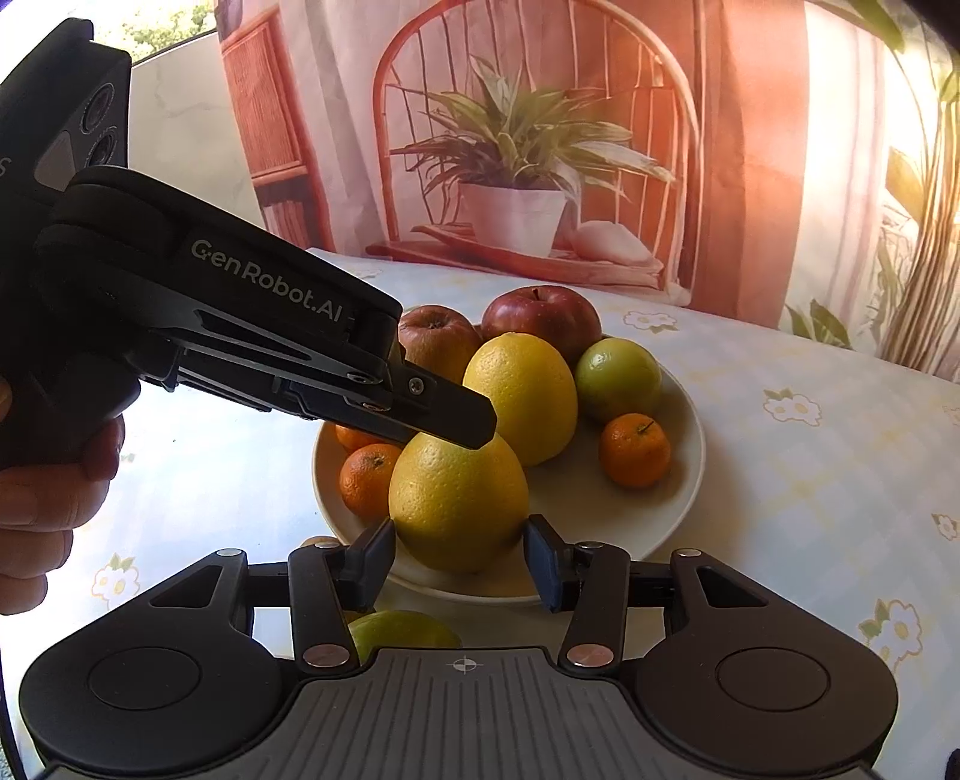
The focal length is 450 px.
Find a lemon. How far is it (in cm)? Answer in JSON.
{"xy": [525, 377], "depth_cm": 19.0}
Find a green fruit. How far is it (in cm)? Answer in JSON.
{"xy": [618, 377], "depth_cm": 20.9}
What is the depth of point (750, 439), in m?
0.22
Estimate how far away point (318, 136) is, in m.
0.54
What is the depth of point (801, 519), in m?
0.17
